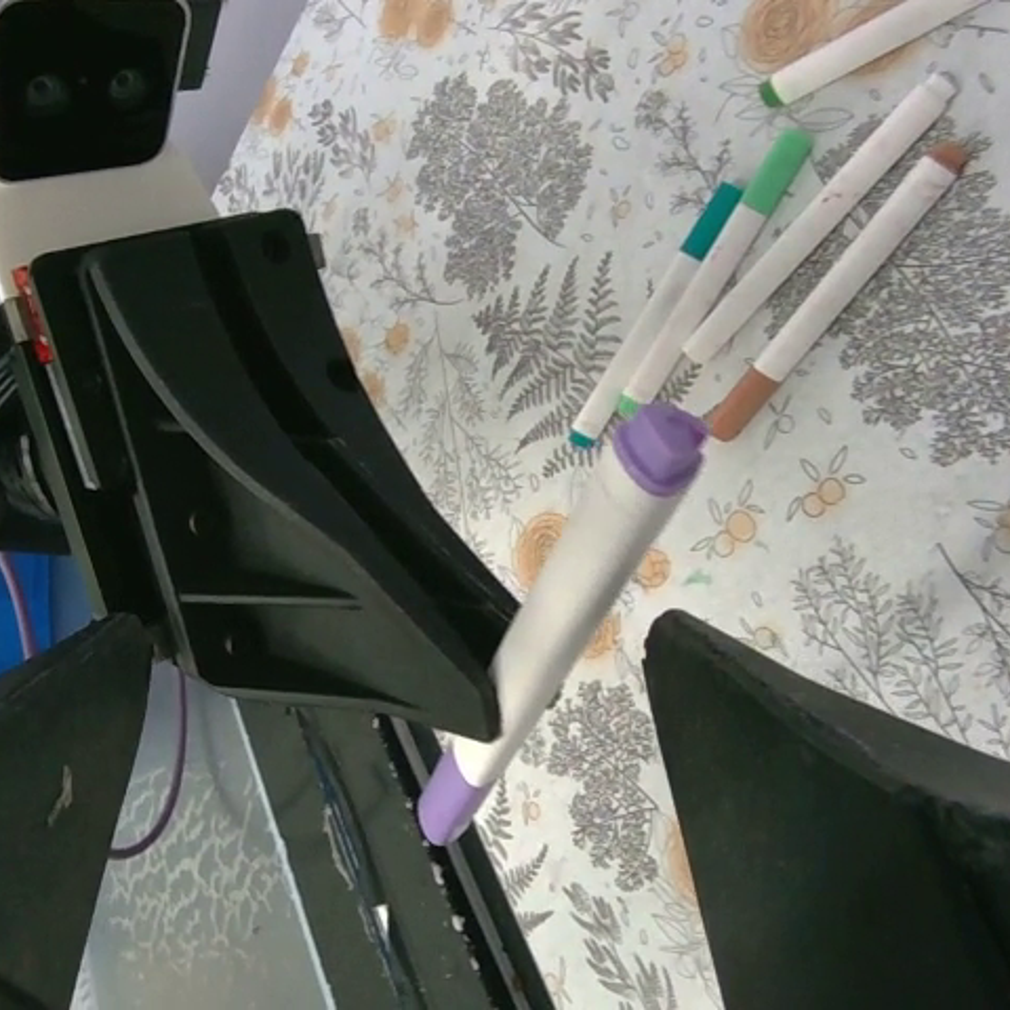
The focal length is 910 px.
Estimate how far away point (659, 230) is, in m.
0.392
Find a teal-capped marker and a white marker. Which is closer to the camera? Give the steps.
Teal-capped marker: at (625, 367), depth ≈ 38.6 cm
White marker: at (916, 114), depth ≈ 30.3 cm
Compare the depths: 30.3 < 38.6
Closer: white marker
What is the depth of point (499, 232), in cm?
46.9
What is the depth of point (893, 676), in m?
0.300
